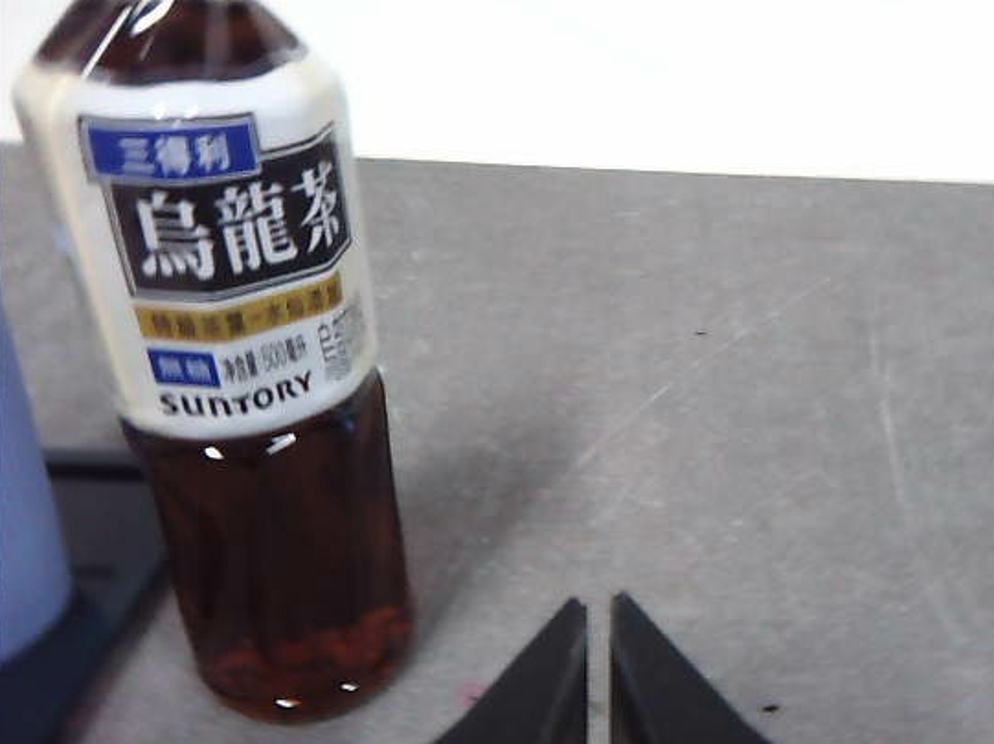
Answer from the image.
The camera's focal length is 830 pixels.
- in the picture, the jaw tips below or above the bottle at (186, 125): below
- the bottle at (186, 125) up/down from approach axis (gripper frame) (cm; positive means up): +6.8
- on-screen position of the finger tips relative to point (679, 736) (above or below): above
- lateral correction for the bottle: left
